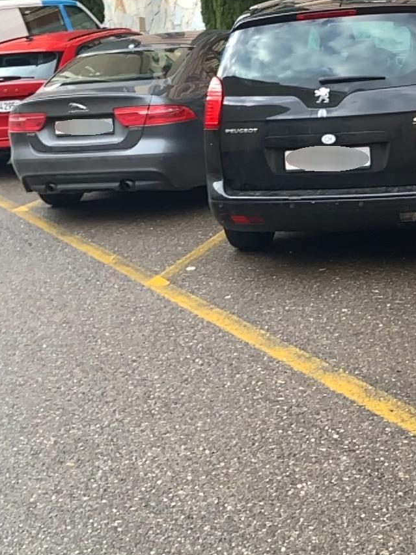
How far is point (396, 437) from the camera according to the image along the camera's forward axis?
3.77 metres

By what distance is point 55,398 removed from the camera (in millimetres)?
4430

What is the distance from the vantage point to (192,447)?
3.89 metres

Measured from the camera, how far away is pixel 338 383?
4317mm

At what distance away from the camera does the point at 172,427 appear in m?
4.07
